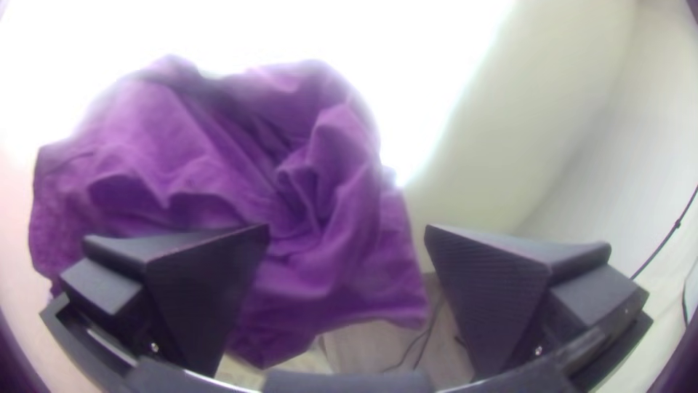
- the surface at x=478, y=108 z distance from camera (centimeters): 59
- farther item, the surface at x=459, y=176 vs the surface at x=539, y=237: surface at x=539, y=237
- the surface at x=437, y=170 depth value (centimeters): 71
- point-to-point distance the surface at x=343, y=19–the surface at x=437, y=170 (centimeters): 50
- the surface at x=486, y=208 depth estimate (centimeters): 91
